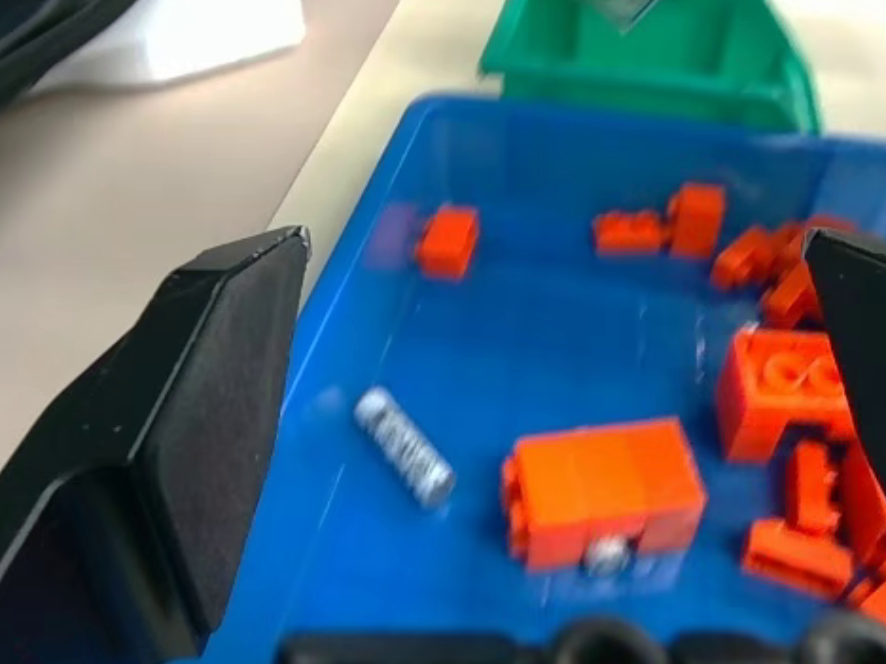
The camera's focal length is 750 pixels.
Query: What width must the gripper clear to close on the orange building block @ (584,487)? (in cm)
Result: The width across the orange building block @ (584,487) works out to 3.2 cm.
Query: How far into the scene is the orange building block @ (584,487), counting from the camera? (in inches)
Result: The orange building block @ (584,487) has a depth from the camera of 8.8 in.
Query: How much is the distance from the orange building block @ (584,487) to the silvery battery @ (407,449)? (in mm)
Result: Measured point to point, the orange building block @ (584,487) and the silvery battery @ (407,449) are 63 mm apart.
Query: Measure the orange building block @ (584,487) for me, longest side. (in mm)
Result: In the real world, the longest dimension of the orange building block @ (584,487) is about 60 mm.
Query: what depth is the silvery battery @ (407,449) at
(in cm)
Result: Seen from the camera, the silvery battery @ (407,449) lies at a depth of 25.3 cm.
